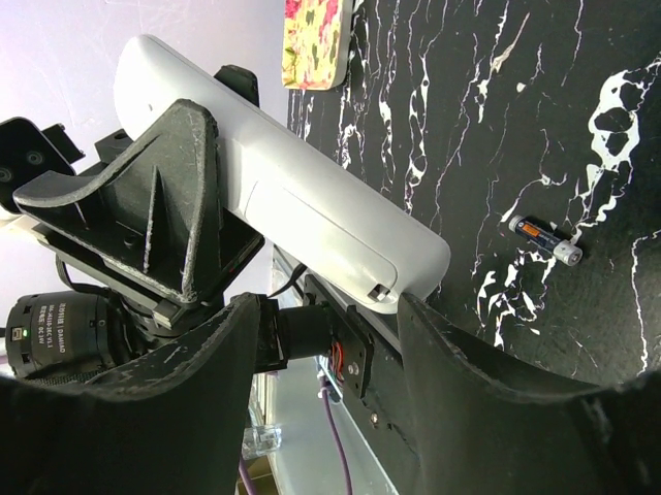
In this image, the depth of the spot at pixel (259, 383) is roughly 100 cm.
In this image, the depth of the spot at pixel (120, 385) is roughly 7 cm.
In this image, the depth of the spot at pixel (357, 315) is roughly 45 cm.
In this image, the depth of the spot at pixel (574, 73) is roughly 20 cm.
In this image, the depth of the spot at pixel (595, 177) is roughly 19 cm.
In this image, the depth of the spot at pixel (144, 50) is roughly 14 cm.
